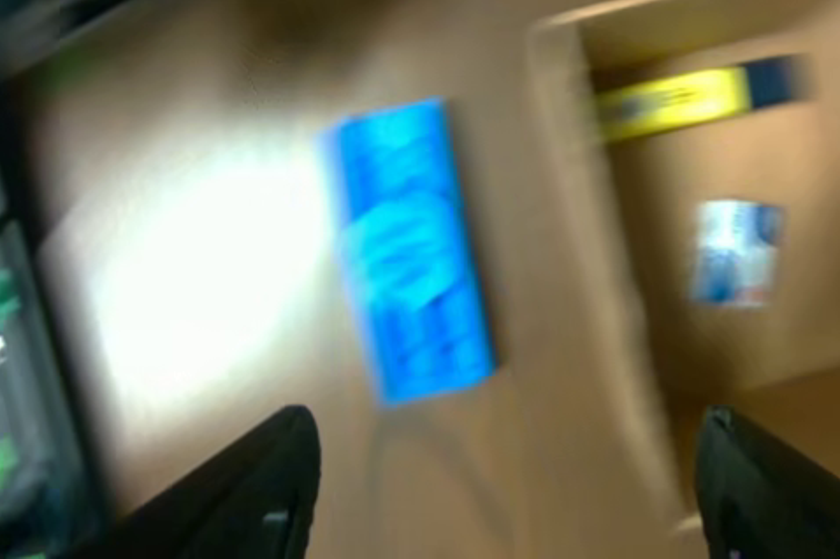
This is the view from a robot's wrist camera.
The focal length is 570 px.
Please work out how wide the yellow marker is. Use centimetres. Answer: 2.4 centimeters, roughly.
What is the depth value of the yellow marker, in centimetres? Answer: Close to 28.5 centimeters.
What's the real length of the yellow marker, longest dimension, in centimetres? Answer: Around 7.3 centimeters, longest side.
